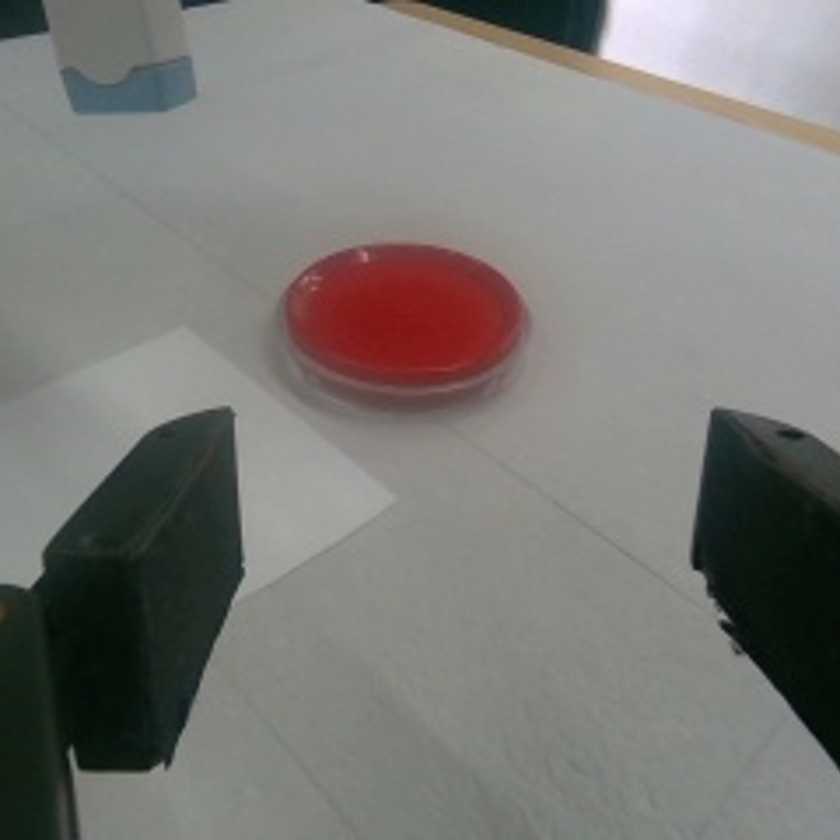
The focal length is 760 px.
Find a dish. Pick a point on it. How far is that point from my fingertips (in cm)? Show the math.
Where the fingertips would meet: at (461, 463), depth ≈ 11.2 cm
Dish: at (407, 320), depth ≈ 23.9 cm
Forward = object depth − fingertip depth = 23.9 − 11.2 = 12.7 cm
Right of the fingertips ≈ -0.7 cm
Down from the fingertips ≈ -3.7 cm
Total distance = √(forward² + right² + down²) = √(12.7² + (-0.7)² + (-3.7)²) = 13.2 cm
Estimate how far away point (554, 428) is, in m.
0.222
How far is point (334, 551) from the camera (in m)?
0.186
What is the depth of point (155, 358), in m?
0.241
